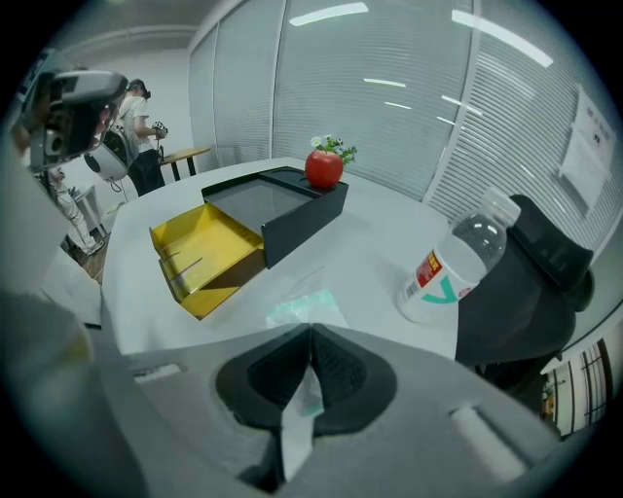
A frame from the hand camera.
[request] Tell me how far into the scene pixel (x=435, y=176) sits, measured from the camera. Reply in plain English.
[reply] Looks like 19.9 in.
[request] What is the direct line distance between the open yellow drawer located at (x=199, y=247) and pixel (x=305, y=222)? Reply in plain English.
[reply] 7.8 in
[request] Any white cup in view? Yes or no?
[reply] No.
[request] Point to the red apple, then give the depth in inches.
[reply] (x=322, y=167), 10.0 in
